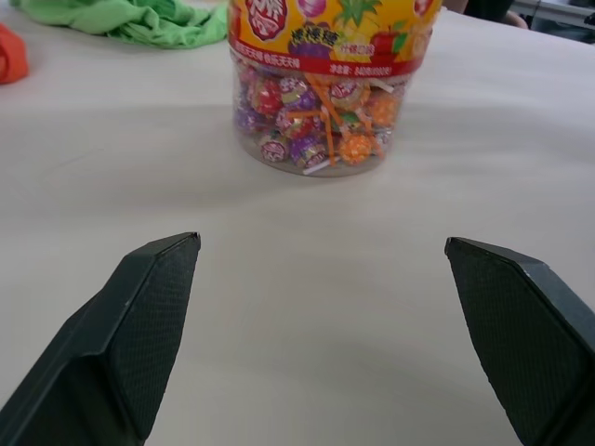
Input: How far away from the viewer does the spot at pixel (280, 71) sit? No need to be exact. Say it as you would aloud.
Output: Nine inches
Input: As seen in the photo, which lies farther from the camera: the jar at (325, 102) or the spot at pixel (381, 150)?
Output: The spot at pixel (381, 150)
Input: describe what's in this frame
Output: Two dark gripper fingers are open over a pale tabletop, with a clear plastic jar of colorful wrapped lollipops ahead, and a green cloth and a red-orange object at the upper left.
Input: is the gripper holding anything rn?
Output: No, it's empty
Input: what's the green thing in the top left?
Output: A crumpled green cloth
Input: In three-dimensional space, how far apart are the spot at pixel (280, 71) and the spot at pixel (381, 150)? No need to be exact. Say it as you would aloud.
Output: Four inches
